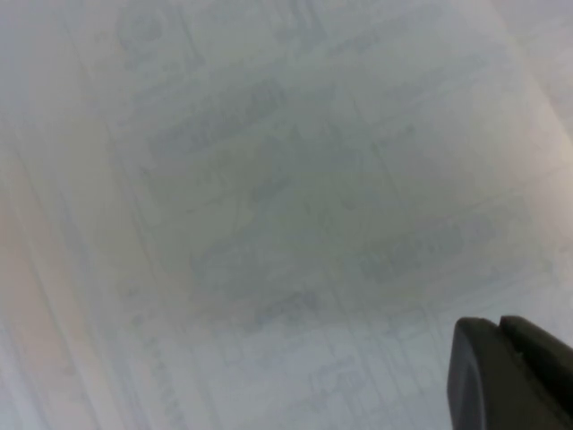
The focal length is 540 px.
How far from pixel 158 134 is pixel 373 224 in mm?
80

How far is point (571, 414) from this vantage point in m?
0.079

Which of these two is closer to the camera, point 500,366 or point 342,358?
point 500,366

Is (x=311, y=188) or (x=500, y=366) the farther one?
(x=311, y=188)

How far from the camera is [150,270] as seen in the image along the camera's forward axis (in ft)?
0.587

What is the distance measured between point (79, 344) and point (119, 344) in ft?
0.043

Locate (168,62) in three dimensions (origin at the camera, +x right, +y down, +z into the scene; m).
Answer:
(-0.040, -0.056, 0.190)

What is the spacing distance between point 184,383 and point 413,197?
9.4cm

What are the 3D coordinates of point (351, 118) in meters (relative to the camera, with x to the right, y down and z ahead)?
(0.023, -0.035, 0.180)

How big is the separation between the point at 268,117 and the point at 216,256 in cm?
5.0

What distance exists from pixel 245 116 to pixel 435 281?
83 mm

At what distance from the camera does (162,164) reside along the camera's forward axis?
0.606ft

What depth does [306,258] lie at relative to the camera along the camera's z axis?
0.175m

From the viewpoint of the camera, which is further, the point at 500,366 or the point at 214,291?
the point at 214,291

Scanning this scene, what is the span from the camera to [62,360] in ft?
0.574

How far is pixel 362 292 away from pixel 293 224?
3.1 centimetres

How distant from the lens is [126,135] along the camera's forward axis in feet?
0.615

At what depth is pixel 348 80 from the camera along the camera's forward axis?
0.598 feet

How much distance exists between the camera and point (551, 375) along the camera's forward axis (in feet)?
0.291

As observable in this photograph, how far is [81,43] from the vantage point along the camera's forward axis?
7.66 inches

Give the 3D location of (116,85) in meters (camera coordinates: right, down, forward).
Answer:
(-0.058, -0.048, 0.191)
